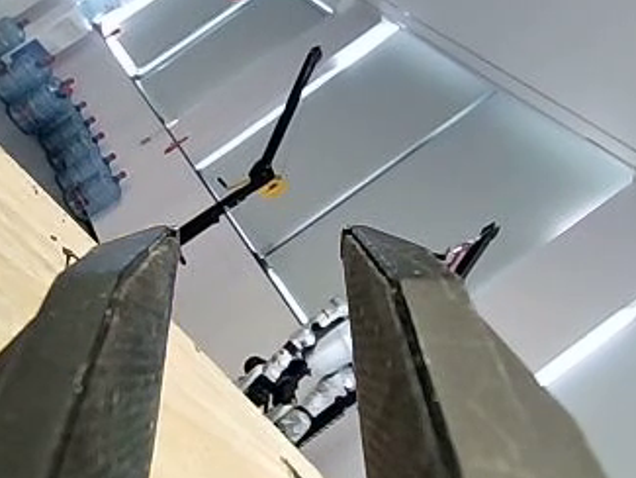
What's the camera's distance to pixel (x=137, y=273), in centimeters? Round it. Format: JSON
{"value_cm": 8}

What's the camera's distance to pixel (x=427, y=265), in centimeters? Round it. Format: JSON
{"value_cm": 8}

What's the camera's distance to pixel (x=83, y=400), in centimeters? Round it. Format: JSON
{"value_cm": 6}

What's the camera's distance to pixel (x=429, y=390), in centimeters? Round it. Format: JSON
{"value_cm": 6}

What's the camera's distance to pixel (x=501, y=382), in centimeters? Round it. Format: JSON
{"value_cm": 6}

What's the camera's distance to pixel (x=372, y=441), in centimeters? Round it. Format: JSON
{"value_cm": 8}

